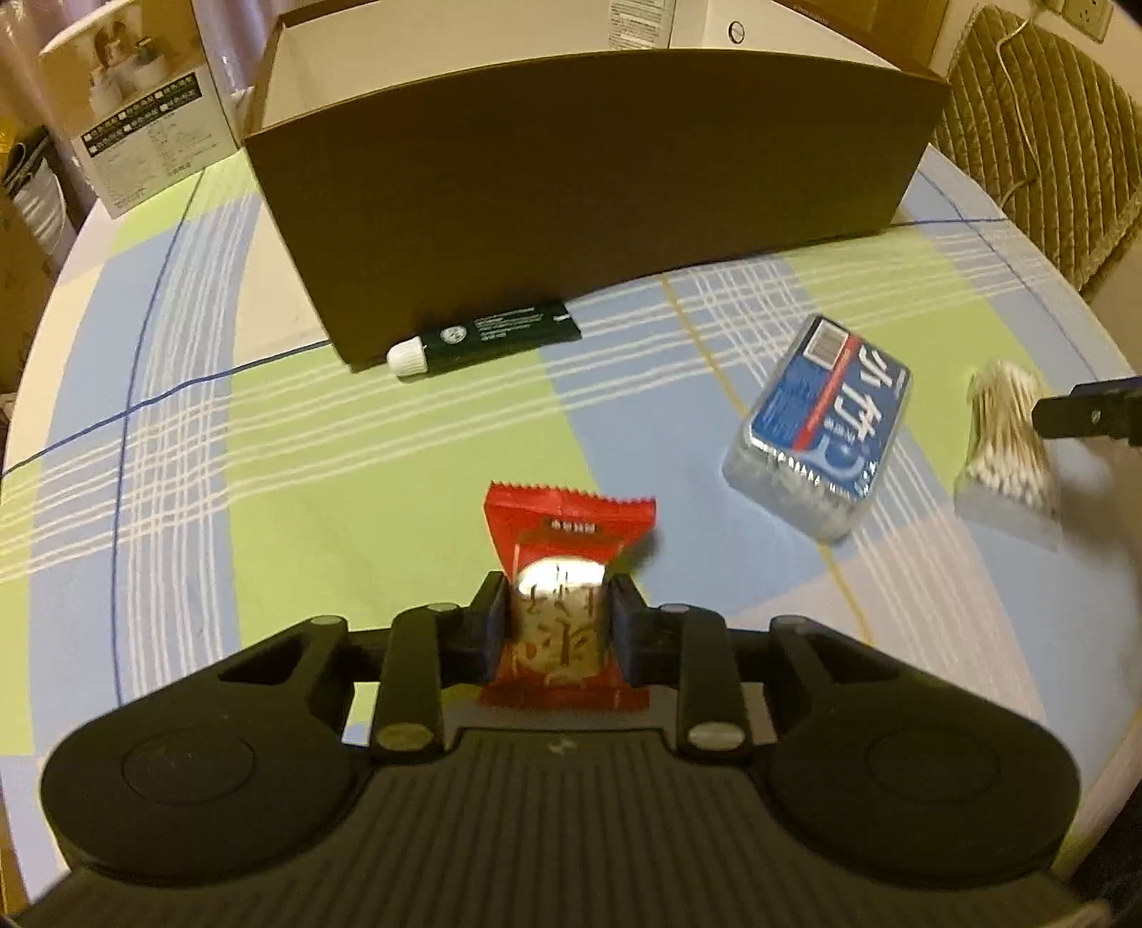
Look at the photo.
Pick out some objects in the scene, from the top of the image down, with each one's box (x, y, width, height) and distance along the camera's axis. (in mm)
brown cardboard box: [246, 0, 701, 364], 152 mm
blue plastic-wrapped pack: [723, 315, 188, 227], 168 mm

